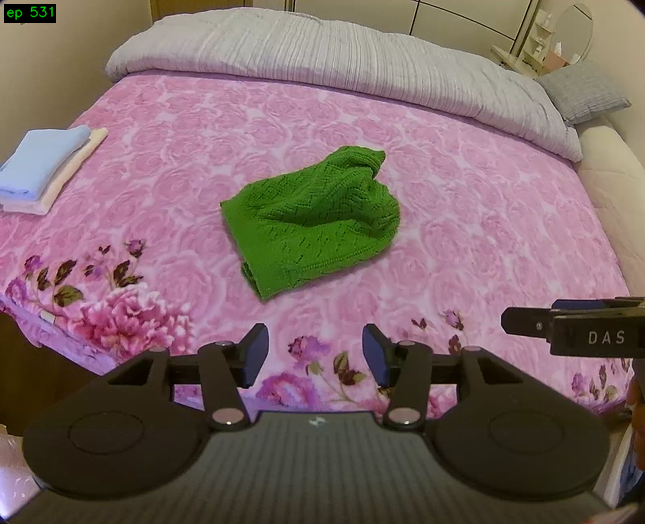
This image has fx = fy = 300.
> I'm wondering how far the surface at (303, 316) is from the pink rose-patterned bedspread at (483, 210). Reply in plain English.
53.0 cm
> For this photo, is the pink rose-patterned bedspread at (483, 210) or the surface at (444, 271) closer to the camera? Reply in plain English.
The closer one is the surface at (444, 271).
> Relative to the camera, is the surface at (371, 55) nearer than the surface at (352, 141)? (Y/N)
N
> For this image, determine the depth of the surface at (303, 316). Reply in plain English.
Depth: 47.6 cm.
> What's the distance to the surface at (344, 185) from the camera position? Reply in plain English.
About 50.3 cm.
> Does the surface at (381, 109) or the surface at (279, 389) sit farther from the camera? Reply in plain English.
The farther one is the surface at (381, 109).
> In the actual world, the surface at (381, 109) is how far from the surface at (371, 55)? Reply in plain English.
Around 23.7 cm.
